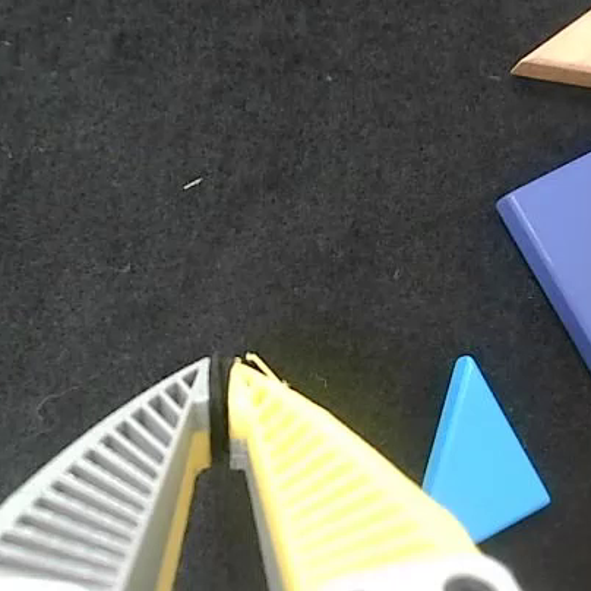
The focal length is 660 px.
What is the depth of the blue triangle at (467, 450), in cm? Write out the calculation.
Physical size ≈ 2.1 cm
Edge pixels: (424, 475), (511, 426)
Size in pixels = √((511 - 424)² + (475 - 426)²) = 100 px
Depth = focal length × physical size / size in pixels = 660 × 2.1 / 100 = 13.9 cm
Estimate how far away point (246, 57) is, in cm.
16.2
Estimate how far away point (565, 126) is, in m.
0.16
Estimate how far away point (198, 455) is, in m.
0.12
